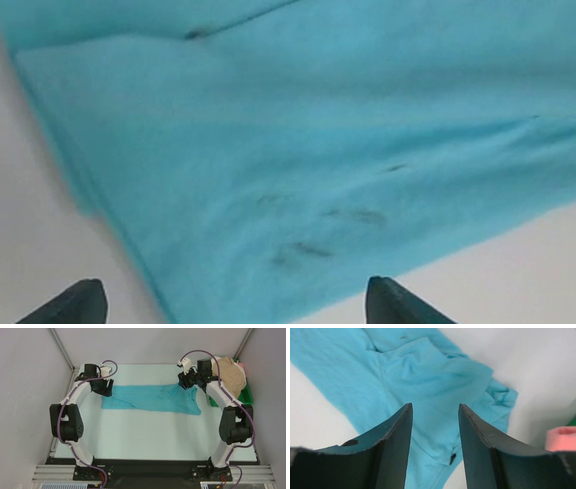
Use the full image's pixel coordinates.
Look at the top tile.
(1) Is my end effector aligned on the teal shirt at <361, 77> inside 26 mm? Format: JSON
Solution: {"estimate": false}
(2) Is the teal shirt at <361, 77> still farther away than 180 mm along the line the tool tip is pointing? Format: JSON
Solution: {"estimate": false}
